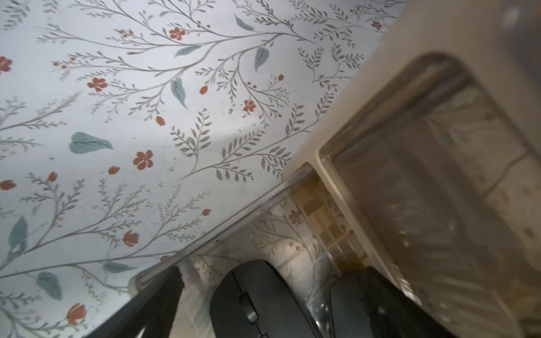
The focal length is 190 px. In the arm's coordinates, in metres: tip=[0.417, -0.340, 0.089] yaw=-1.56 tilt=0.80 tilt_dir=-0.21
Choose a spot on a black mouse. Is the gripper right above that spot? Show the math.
Black mouse: pixel (256, 308)
Spot straight below the gripper: (254, 259)
Gap right in the image ≈ 0.002 m
Gap up in the image ≈ -0.028 m
Image right, in the arm's axes = (cos(yaw), sin(yaw)) = (cos(-1.56), sin(-1.56)) = (0.011, -1.000)
Image up, in the arm's axes = (-sin(yaw), cos(yaw)) = (1.000, 0.011)
Move = gap right · image right + gap up · image up = 0.002 · (0.011, -1.000) + (-0.028) · (1.000, 0.011) = (-0.028, -0.002) m
New position = tip + move = (0.417, -0.340) + (-0.028, -0.002) = (0.389, -0.342) m
Distance to move = √((-0.028)² + (-0.002)²) = 0.028 m
Lined up (within 0.02 m)? 0.028 ≥ 0.02, so no
